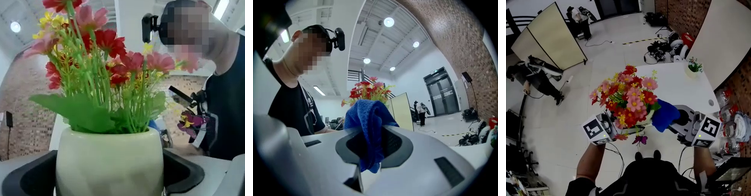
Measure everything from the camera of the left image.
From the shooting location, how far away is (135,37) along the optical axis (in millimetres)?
1251

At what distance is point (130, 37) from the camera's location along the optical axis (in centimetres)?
124.4

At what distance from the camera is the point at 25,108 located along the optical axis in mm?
1624

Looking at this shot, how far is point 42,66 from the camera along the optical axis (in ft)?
7.287

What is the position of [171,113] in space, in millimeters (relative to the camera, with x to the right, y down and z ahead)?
(962, 282, 1688)

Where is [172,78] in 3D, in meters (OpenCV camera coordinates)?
(1.167, -0.463, 2.042)

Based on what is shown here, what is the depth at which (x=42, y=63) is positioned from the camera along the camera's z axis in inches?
90.33

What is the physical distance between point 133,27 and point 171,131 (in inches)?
69.96

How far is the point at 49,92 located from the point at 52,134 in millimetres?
1070

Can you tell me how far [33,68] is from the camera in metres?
2.229

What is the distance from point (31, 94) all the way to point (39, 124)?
101.6 centimetres

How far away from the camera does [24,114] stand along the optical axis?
61.01 inches

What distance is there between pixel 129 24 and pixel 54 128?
2095 millimetres

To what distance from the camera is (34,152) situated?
120.8 cm

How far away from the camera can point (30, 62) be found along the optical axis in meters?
2.381

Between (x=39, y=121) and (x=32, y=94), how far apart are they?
0.937 meters

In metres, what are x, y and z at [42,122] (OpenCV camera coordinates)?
(-1.727, 0.528, 1.502)
